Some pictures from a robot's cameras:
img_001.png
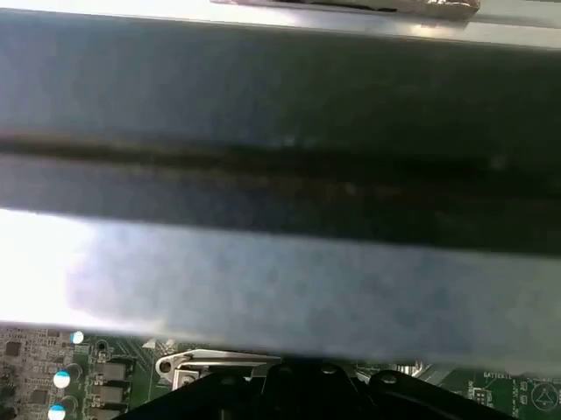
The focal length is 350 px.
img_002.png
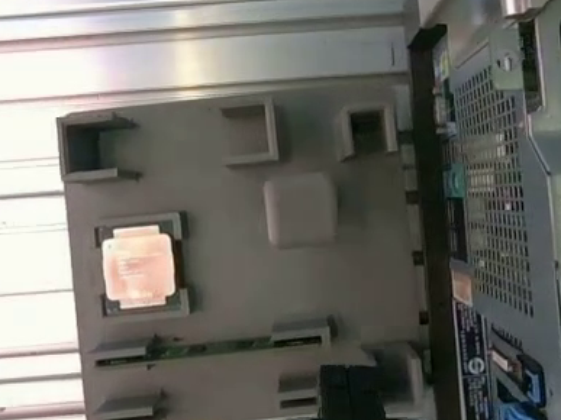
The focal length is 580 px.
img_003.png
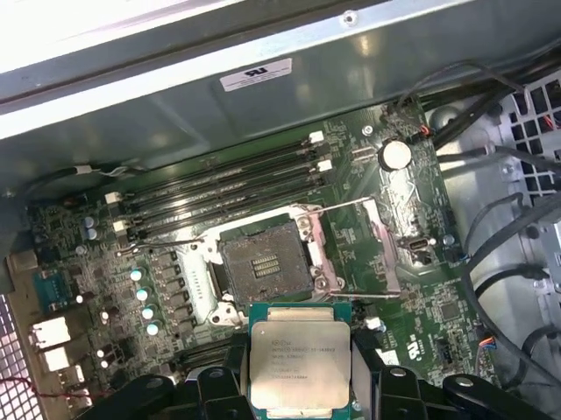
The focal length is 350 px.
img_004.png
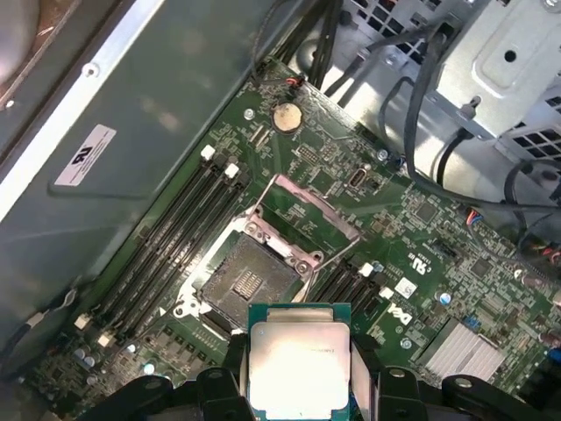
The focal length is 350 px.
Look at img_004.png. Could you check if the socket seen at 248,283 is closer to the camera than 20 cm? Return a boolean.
false
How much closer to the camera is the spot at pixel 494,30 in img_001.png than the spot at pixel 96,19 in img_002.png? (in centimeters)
17.1
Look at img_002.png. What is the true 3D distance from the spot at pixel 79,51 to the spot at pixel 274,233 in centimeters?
22.5
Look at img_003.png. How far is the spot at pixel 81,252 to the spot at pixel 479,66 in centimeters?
30.5
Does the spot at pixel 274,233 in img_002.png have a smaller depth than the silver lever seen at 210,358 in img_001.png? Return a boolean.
false
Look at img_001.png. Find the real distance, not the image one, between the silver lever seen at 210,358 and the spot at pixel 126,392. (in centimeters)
4.3
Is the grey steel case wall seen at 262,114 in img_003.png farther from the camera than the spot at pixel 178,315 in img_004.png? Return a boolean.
false
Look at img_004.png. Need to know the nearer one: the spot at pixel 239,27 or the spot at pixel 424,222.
spot at pixel 239,27
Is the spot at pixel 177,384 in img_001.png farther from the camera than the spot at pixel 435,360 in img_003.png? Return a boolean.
false
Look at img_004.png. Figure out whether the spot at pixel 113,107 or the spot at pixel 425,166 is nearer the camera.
spot at pixel 113,107
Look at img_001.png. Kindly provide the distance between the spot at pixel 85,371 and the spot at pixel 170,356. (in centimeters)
4.2
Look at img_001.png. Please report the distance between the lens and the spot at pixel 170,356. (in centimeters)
16.6
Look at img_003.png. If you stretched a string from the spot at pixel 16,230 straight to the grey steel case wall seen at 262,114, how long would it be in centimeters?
16.8
